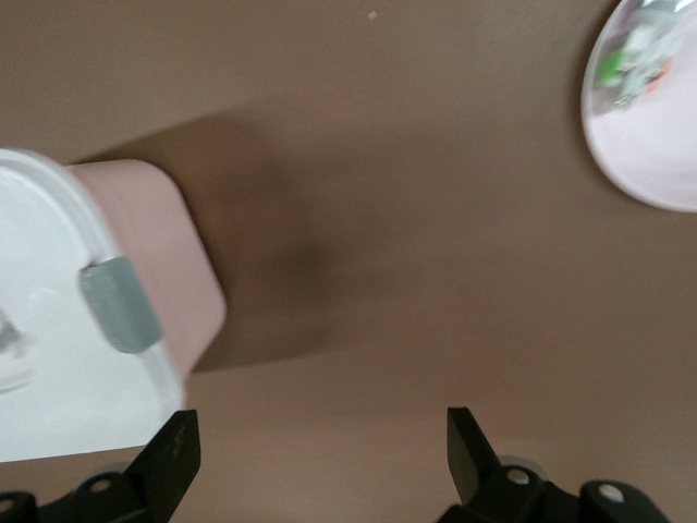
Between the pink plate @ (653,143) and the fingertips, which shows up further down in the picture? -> In the picture, the fingertips appear further down.
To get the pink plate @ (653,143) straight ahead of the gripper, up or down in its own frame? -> Move the gripper up.
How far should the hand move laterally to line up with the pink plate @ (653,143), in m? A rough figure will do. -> Estimate: 0.24m to the right.
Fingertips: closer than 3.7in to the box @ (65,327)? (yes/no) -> no
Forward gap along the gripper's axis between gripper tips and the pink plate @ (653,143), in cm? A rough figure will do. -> Looks like 17cm.
